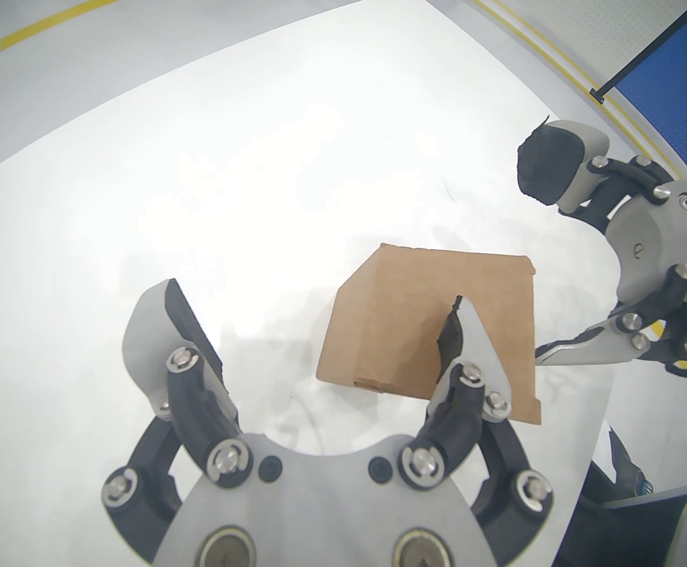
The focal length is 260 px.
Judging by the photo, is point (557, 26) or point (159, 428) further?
point (557, 26)

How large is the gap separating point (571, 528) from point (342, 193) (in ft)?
2.65

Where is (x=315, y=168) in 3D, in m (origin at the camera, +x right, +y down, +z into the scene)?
(-0.013, -0.118, 0.253)

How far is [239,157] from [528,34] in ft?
9.74

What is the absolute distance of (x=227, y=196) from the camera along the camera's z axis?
222mm

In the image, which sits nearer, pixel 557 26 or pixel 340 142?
pixel 340 142

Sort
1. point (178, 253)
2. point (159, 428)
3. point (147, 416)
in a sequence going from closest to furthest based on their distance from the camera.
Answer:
point (159, 428) → point (147, 416) → point (178, 253)

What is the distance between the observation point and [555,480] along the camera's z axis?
0.23m

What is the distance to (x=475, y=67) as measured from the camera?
386 mm

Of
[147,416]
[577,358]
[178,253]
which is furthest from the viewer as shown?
[178,253]

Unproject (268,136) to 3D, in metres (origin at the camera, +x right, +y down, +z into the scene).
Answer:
(-0.059, -0.150, 0.249)

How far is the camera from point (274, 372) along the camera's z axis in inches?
7.62

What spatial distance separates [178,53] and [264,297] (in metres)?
1.40

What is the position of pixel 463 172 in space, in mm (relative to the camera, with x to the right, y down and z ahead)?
(166, -142, 308)

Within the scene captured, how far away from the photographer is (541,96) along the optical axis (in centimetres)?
159.3

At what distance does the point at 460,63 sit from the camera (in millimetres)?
377

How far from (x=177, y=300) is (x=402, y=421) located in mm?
194

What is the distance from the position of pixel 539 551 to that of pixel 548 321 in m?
0.23

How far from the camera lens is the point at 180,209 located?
20.8 cm

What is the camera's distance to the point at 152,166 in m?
0.21

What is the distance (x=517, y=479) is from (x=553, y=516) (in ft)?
0.94

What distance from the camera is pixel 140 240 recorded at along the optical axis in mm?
194

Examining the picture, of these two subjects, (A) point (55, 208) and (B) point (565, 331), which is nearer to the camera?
(A) point (55, 208)
